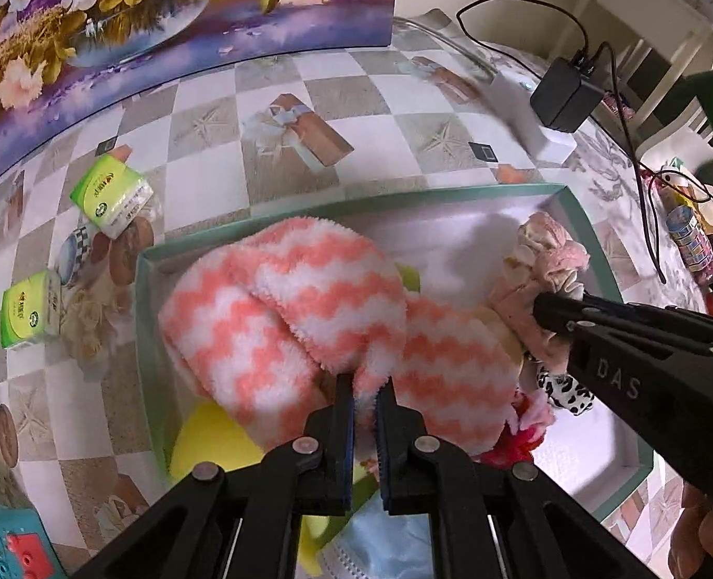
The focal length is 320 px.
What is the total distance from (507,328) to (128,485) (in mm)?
242

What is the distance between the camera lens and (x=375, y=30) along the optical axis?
27.4 cm

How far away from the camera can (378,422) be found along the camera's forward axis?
9.1cm

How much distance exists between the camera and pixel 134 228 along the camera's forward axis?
183mm

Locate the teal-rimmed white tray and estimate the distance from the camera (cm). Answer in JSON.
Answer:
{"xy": [150, 319], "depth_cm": 14.6}

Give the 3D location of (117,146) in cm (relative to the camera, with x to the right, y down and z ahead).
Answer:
(-21.6, -13.2, 20.8)

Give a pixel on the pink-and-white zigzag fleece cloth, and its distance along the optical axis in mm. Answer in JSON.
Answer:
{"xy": [288, 319], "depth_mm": 105}

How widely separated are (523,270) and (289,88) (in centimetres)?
24.2

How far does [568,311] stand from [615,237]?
0.183 meters

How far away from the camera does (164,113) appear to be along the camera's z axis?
223 millimetres

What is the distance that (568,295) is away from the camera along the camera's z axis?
13.8 cm

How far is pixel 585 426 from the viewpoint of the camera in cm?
16.3

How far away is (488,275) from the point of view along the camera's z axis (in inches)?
7.54

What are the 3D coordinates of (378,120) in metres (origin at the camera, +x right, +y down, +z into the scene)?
(0.018, -0.137, 0.233)

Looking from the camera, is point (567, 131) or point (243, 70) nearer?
point (567, 131)

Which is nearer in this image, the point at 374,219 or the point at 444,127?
the point at 374,219

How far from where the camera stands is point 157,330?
150mm

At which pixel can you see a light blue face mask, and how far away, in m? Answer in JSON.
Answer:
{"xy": [387, 558], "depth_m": 0.093}

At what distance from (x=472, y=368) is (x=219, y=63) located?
362mm

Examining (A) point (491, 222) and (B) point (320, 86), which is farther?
(B) point (320, 86)
